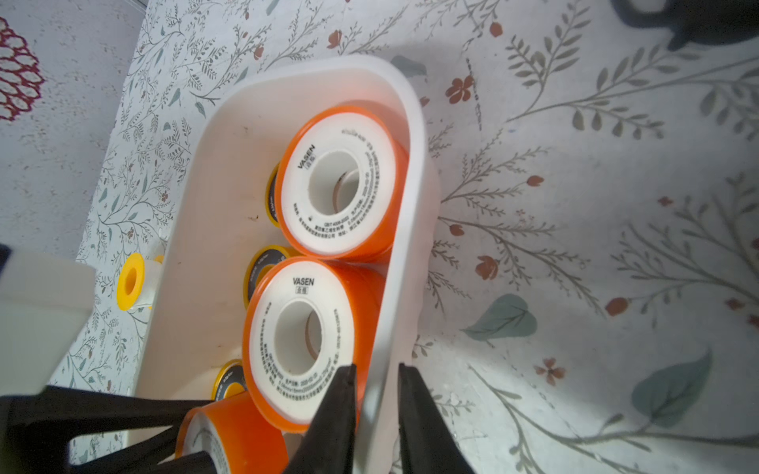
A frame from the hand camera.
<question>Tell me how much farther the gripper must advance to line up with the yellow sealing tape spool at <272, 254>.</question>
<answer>10 centimeters.</answer>
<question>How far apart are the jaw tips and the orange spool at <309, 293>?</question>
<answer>5 centimeters.</answer>
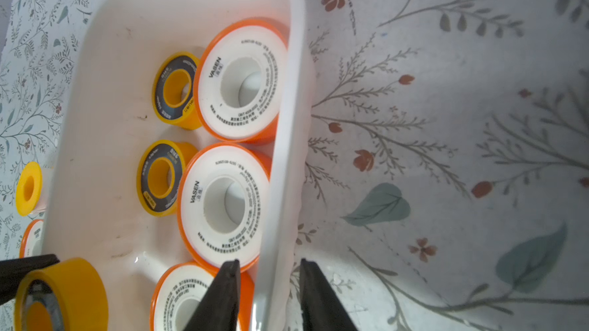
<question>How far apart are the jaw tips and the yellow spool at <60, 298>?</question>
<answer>11 centimeters.</answer>
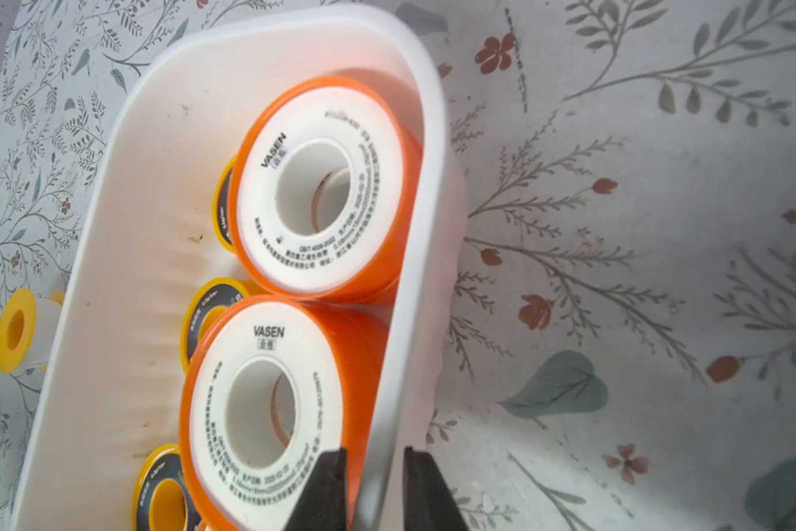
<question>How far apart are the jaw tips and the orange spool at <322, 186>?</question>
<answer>9 centimeters.</answer>
